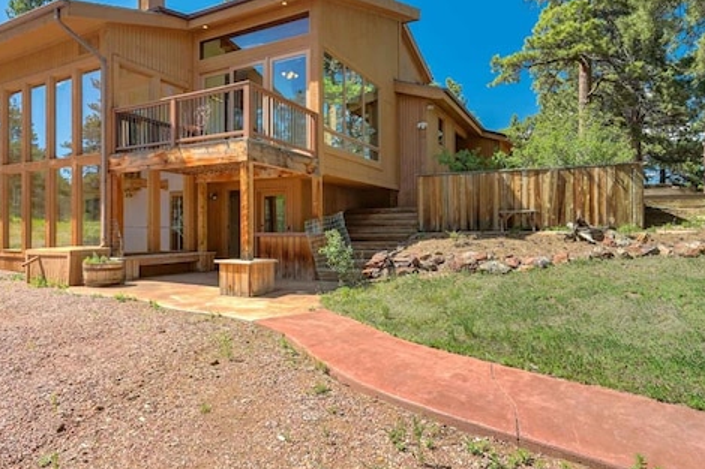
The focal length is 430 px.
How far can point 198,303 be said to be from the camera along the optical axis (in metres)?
6.52

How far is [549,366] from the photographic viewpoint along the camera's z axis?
12.0ft

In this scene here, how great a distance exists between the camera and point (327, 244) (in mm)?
8962

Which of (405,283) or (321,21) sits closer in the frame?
(405,283)

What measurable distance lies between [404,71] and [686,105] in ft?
43.8

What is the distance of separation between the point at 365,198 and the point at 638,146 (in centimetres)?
1336

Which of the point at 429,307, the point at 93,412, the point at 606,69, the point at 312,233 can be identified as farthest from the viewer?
the point at 606,69

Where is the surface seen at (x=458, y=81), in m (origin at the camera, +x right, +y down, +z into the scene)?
(7.61, -11.07, 30.45)

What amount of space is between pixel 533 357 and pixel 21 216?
1215 centimetres

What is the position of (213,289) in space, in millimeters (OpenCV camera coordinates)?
(-2543, 1003, 7842)

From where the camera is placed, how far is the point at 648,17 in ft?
28.7

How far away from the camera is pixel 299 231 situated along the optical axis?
10.2m

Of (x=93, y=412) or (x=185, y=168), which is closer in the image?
(x=93, y=412)

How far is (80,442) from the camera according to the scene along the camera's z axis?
8.67ft

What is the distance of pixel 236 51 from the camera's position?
10.2 meters

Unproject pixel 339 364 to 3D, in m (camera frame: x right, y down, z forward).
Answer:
(-0.11, 1.13, 3.76)

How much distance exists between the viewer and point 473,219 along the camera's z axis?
9.82 metres

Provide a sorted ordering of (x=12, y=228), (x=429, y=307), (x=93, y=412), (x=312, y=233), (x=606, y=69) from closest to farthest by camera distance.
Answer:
1. (x=93, y=412)
2. (x=429, y=307)
3. (x=312, y=233)
4. (x=12, y=228)
5. (x=606, y=69)

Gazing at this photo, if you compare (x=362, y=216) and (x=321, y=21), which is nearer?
(x=321, y=21)

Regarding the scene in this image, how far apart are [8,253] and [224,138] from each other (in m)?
7.11

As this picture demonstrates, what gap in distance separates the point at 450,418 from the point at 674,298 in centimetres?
363

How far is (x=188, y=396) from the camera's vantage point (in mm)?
3268

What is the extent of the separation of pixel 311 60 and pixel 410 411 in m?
8.18
